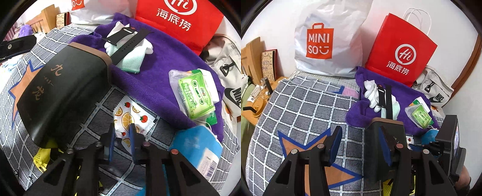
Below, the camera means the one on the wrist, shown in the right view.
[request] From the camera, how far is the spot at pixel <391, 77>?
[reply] 13.9 inches
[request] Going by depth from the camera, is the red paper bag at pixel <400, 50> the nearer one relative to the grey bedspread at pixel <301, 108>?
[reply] no
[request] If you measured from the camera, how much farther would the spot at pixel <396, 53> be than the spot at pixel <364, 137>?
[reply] 2.3 inches
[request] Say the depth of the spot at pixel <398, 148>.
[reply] 2.8 inches
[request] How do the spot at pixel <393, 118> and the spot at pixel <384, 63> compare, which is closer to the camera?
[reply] the spot at pixel <393, 118>
